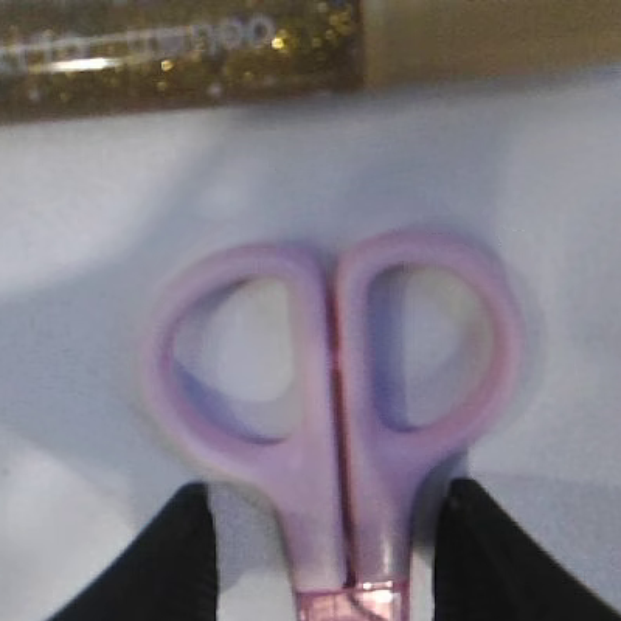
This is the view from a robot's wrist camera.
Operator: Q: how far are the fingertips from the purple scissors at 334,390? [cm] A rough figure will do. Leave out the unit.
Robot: 2
